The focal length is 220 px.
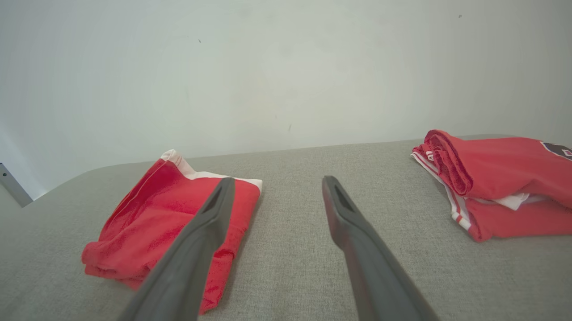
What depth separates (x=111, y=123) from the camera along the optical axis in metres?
0.685

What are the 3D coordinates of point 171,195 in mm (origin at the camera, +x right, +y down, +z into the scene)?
(-137, 21, 264)

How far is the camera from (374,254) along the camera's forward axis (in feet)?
0.225

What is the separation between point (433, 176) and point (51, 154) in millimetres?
1186

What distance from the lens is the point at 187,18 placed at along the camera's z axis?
0.520 m

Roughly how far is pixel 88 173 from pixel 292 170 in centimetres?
50.3

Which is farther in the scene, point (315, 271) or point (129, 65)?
point (129, 65)

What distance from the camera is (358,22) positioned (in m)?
0.470

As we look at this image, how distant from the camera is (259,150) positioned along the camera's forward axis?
65.5cm

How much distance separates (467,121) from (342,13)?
1.291 feet

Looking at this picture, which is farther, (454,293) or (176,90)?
(176,90)

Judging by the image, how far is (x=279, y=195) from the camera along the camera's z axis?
0.308 metres

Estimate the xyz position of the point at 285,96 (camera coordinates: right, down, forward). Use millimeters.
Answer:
(0, -212, 570)

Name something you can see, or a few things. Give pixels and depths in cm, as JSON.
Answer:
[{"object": "garment", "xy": [152, 223], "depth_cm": 22.1}, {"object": "jersey", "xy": [500, 178], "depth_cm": 21.7}]

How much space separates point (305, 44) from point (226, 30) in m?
0.191

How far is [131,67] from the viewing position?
59.5cm

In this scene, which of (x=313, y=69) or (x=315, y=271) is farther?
(x=313, y=69)

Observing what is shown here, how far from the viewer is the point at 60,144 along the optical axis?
0.757 metres
